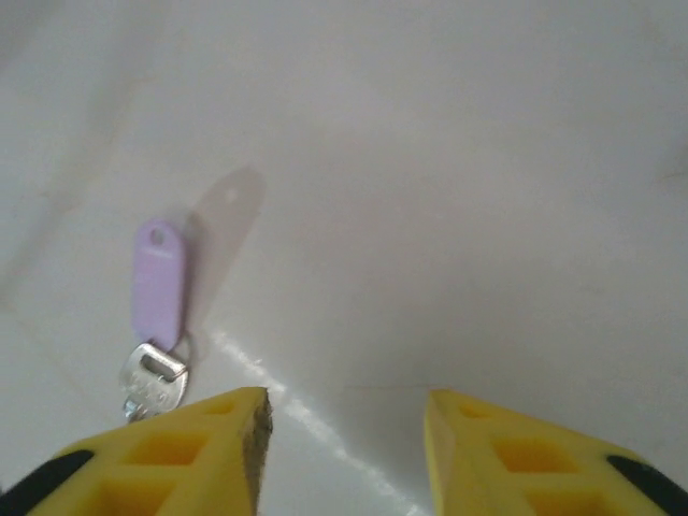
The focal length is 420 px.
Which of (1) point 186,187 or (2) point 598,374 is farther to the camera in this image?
(1) point 186,187

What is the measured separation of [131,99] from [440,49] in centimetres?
12.2

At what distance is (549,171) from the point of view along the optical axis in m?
0.12

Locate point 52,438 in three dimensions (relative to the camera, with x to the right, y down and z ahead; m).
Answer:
(-0.114, 0.071, 0.165)

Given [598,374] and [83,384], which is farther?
[83,384]

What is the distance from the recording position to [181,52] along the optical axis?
0.540 feet

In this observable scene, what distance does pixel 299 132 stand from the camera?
0.480 ft

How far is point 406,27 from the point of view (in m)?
0.14

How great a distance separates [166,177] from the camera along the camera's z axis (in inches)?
6.32

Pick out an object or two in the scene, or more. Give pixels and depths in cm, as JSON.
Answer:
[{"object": "key", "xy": [158, 306], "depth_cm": 15.6}]

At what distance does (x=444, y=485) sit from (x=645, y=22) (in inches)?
5.29

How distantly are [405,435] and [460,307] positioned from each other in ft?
0.14

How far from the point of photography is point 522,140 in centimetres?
12.5

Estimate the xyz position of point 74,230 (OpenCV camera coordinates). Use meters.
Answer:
(-0.109, -0.011, 0.172)

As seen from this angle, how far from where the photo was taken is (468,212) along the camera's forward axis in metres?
0.13

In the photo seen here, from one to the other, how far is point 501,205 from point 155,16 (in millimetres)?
155

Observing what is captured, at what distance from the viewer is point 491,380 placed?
0.12 meters

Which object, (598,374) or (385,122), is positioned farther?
(385,122)
